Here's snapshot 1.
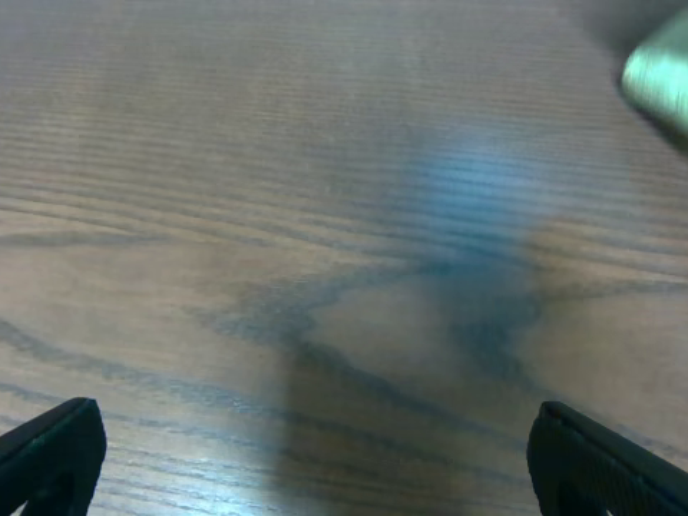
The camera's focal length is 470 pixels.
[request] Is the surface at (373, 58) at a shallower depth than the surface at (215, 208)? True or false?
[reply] False.
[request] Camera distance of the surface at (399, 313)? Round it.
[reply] Approx. 0.21 m.
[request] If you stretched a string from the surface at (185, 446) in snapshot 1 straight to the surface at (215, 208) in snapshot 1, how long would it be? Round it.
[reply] Approx. 0.11 m.
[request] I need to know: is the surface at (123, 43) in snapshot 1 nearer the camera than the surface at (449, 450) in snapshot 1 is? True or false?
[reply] False.
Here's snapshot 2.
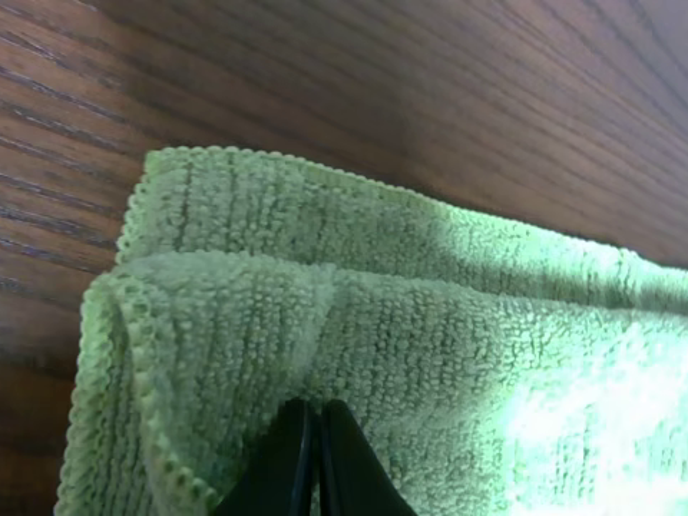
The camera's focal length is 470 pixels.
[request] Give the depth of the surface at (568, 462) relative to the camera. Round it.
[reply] Approx. 0.13 m.
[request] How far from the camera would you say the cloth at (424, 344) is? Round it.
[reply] Approx. 0.10 m.
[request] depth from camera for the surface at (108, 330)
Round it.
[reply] Approx. 0.08 m.
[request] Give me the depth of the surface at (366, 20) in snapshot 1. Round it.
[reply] Approx. 0.28 m.
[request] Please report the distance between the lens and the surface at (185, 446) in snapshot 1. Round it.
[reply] Approx. 0.19 m.
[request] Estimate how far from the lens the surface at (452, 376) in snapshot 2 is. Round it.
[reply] Approx. 0.11 m.
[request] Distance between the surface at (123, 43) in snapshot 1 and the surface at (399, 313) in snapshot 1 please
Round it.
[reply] Approx. 0.24 m.
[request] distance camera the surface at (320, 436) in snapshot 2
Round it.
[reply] Approx. 0.08 m.
